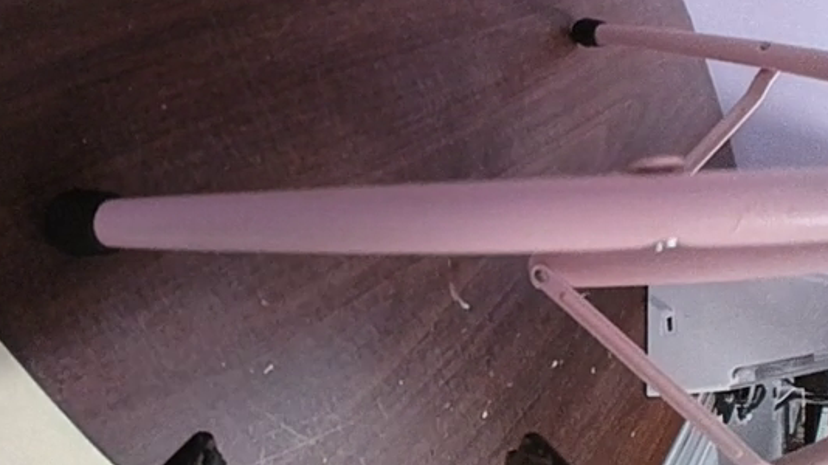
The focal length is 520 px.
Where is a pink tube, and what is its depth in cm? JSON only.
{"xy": [718, 208], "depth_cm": 7.5}
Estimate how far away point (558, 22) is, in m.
0.323
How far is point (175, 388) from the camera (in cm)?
15.7
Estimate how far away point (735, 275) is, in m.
0.148
